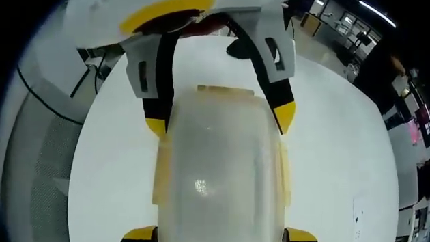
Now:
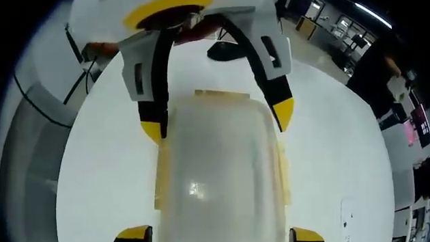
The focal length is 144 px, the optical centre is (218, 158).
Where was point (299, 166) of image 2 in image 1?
[307, 163]
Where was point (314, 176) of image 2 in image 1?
[320, 173]
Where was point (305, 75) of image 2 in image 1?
[309, 72]
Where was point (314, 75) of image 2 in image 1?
[317, 72]
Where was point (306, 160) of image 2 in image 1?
[312, 157]
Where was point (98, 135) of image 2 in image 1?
[102, 133]
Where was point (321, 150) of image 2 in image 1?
[326, 147]
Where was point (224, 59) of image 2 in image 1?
[231, 55]
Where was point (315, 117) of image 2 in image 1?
[320, 115]
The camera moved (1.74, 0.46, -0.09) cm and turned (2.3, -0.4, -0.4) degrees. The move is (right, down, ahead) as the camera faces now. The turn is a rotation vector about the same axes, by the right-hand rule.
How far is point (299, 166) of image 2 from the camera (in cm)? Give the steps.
Match in image 1: (307, 163)
Lens distortion: too large to triangulate
Depth ≈ 21.3 cm
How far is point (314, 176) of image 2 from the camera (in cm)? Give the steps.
Match in image 1: (320, 173)
Lens distortion: too large to triangulate
Depth ≈ 21.1 cm
